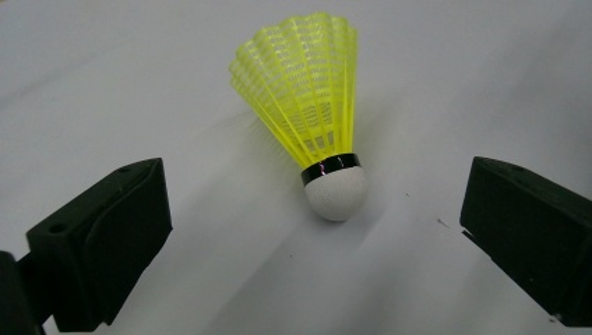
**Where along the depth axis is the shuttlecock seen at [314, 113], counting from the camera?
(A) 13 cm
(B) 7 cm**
(A)

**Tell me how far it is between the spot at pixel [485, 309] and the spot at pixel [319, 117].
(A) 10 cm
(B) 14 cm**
(A)

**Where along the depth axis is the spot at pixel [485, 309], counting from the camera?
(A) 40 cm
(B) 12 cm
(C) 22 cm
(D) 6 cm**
(B)

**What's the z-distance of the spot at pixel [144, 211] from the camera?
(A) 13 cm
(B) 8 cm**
(B)

